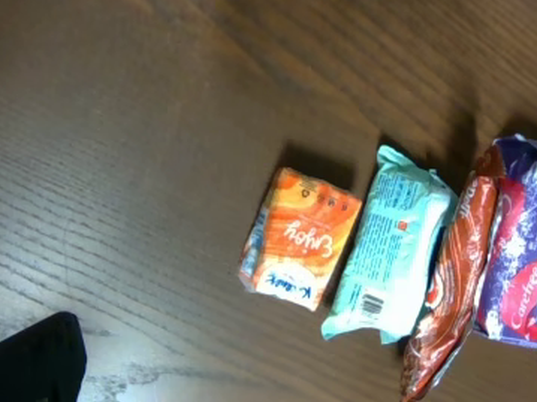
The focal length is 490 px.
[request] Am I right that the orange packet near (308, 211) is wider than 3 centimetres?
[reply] Yes
